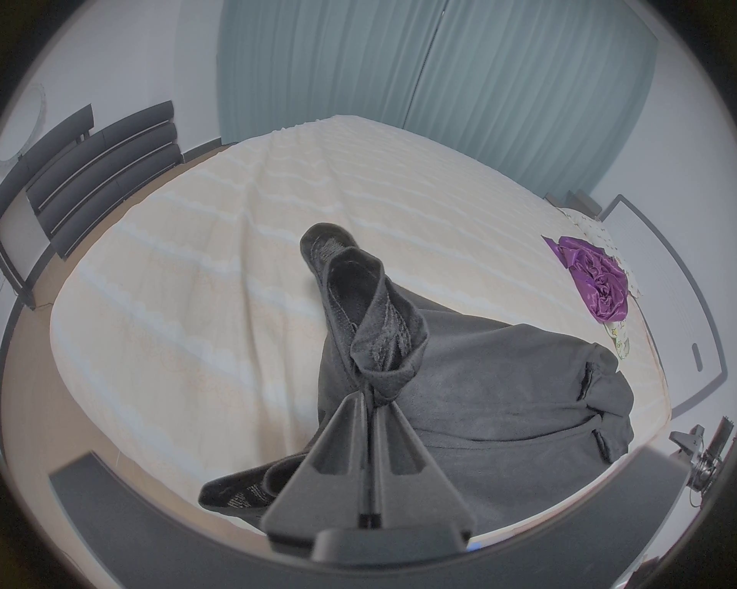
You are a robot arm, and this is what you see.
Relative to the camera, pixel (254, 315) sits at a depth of 5.8 inches.
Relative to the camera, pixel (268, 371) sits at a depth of 5.0 inches.
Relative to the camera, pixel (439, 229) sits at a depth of 11.7 inches.
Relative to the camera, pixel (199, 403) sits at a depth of 3.9 inches.
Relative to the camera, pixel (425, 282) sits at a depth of 8.6 inches.
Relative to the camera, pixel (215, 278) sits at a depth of 6.2 inches.
